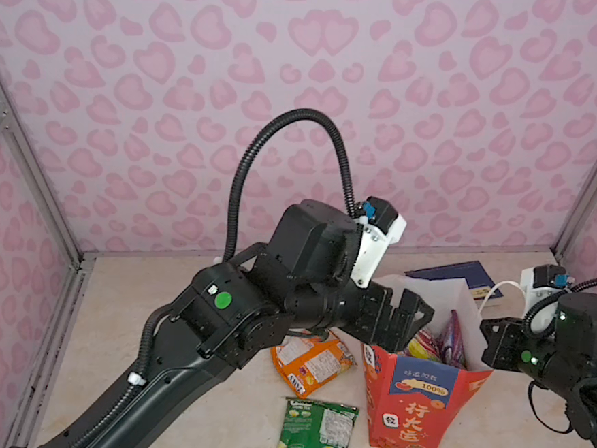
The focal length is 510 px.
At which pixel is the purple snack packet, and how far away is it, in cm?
(451, 348), 84.3 cm
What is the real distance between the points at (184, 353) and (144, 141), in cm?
74.6
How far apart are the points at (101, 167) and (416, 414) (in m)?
0.803
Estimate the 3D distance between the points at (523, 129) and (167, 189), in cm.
75.7
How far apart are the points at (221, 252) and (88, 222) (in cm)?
31.6
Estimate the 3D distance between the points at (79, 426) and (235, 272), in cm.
18.3
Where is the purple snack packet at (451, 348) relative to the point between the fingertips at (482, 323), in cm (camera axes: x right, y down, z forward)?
-2.3, 4.6, 7.8
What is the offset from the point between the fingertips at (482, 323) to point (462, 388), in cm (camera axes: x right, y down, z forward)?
-3.8, 9.4, -2.3
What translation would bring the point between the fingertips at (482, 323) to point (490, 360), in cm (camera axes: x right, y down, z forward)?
-2.7, 4.4, -9.8
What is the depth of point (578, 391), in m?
0.546
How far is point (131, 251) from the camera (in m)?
1.249
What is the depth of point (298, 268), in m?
0.452
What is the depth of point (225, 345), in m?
0.414
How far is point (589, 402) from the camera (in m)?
0.530
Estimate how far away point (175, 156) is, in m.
1.064
